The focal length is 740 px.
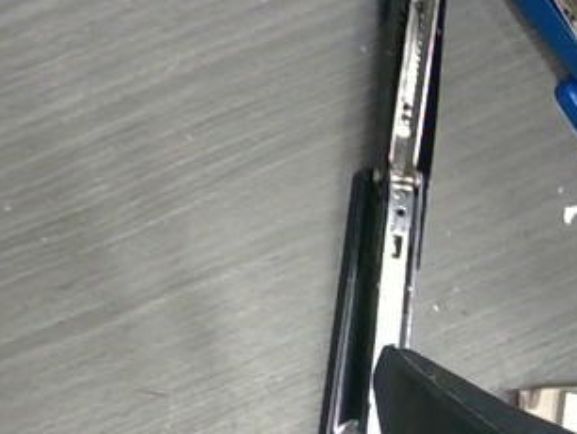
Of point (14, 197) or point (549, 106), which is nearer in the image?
point (14, 197)

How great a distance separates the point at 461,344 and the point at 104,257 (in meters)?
0.179

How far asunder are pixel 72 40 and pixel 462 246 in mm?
214

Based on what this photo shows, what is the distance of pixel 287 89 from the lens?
1.207 ft

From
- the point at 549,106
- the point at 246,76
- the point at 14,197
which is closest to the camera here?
the point at 14,197

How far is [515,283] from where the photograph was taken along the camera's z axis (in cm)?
38.2

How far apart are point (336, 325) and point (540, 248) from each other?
110 mm

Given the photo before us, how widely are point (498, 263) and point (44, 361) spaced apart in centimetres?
22.7

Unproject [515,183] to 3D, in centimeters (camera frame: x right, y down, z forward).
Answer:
(11.0, -1.6, 38.6)

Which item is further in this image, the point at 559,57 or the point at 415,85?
the point at 559,57

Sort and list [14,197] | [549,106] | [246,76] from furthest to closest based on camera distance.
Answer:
1. [549,106]
2. [246,76]
3. [14,197]

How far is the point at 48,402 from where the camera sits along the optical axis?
1.093 ft

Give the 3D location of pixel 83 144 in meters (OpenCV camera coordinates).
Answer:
(-0.098, -0.035, 0.347)

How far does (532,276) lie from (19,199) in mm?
253

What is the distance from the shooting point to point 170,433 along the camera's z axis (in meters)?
0.343

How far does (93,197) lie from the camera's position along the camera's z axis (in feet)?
1.133

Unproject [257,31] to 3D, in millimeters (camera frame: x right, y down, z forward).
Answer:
(-16, -90, 368)

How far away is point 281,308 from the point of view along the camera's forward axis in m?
0.358

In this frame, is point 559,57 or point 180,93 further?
point 559,57

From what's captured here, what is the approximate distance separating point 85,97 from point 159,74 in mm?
37

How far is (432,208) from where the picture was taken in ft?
1.237

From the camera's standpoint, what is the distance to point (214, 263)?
0.354m

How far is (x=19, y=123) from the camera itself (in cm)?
34.2
